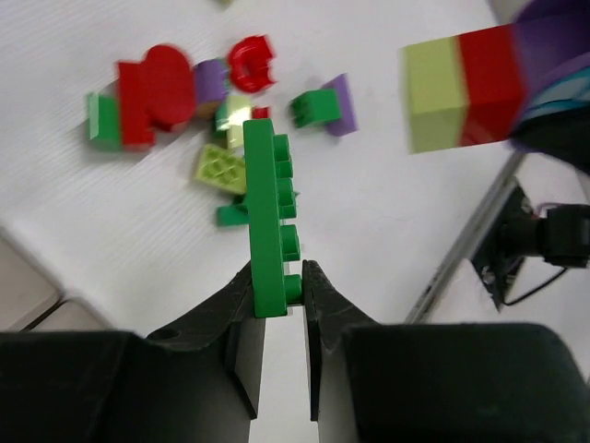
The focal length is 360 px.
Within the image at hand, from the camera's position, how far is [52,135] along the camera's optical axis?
0.274 meters

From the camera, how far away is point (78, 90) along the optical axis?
11.19 inches

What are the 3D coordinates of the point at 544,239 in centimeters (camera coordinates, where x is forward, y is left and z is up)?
(51.9, -35.9, -1.9)

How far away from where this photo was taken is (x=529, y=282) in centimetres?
65.1

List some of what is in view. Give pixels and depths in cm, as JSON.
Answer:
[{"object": "long green plate brick", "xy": [269, 212], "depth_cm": 11.0}]

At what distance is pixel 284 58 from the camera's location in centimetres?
38.7

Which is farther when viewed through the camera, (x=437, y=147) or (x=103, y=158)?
(x=103, y=158)

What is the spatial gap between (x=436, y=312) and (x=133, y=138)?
0.438 metres

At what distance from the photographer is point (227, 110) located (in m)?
0.316

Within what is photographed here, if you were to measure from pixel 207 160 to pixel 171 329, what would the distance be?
0.265 metres

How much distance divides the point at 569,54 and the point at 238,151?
0.915 ft

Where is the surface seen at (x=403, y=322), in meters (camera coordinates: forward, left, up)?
(0.476, -0.140, -0.127)

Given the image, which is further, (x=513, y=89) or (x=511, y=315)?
(x=511, y=315)

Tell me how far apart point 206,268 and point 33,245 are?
0.135 m

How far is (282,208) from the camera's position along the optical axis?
4.97 inches

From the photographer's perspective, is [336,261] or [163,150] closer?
[163,150]

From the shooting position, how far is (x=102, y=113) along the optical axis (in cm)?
25.3

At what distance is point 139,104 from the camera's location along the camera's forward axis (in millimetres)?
274
